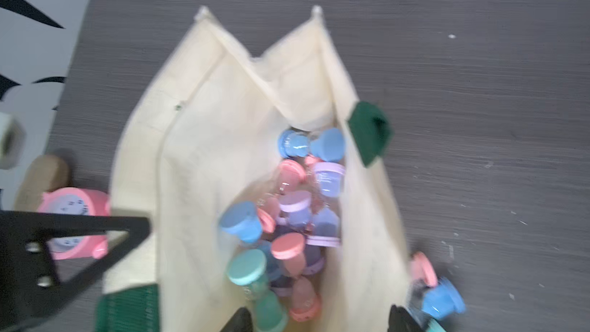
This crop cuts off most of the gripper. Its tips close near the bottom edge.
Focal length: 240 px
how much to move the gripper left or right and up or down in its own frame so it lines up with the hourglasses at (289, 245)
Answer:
left: 1.9 inches and down: 4.1 inches
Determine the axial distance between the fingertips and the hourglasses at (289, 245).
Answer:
6.3 inches
